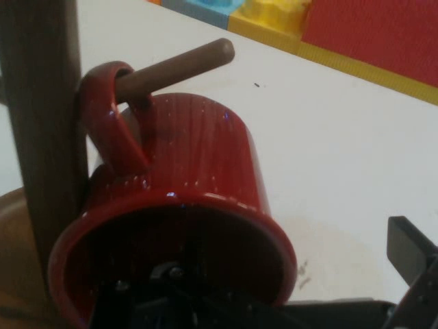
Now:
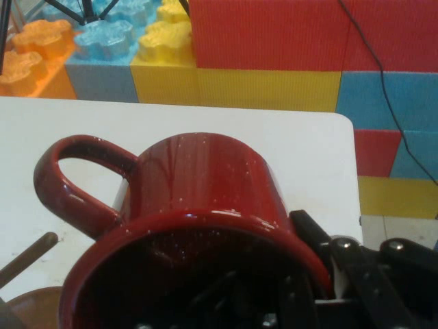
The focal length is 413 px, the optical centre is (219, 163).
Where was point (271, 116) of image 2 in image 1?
[402, 99]
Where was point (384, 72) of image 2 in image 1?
out of view
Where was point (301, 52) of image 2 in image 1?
[426, 58]
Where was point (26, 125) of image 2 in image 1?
[118, 16]
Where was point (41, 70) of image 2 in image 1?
out of view
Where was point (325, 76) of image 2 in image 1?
out of view
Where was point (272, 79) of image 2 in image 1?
[379, 79]
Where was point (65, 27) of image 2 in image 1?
out of view
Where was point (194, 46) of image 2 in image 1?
[309, 15]
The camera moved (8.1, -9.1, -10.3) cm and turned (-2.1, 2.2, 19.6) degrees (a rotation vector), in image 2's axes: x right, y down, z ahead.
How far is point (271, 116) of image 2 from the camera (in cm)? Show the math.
Match in image 1: (402, 99)
Lens distortion: small
With the camera's turn undone = (402, 99) rotated by (2.1, -2.2, -19.6) degrees = (351, 30)
Shift in y = 30 − 116 = -86 px
Pixels from centre = 30 − 163 = -133 px
Depth = (focal length × move down − pixels from centre × move ahead) ÷ shift = (413 × (-9.1) − (-133) × (-10.3)) ÷ (-86) = (-3758.3 − 1369.9) ÷ (-86) = -5128.2 ÷ (-86) = 59.6 cm
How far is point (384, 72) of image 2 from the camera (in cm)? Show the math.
Match in image 1: out of view, so can't triangulate
Depth ≈ 84.5 cm
